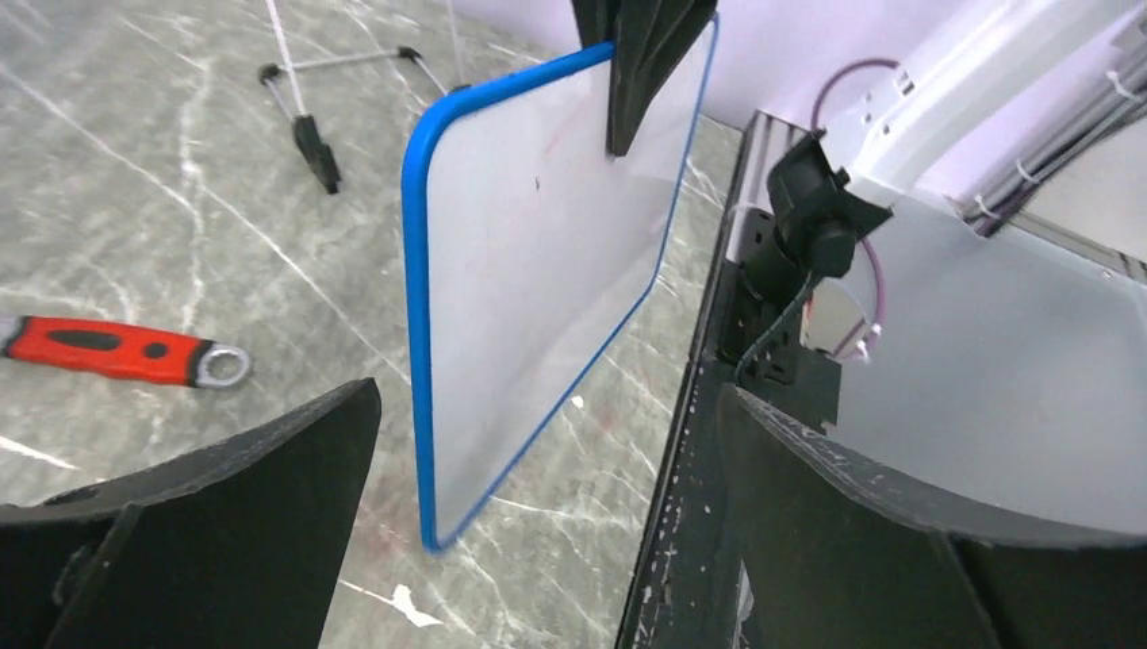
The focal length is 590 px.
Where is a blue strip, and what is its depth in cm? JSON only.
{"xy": [491, 93], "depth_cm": 17.3}
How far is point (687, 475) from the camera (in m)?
0.425
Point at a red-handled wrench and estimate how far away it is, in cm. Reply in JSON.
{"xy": [129, 352], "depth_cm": 36.2}
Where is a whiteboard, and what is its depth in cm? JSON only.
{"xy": [536, 217], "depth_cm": 23.2}
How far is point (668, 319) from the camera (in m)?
0.505
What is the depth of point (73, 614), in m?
0.060
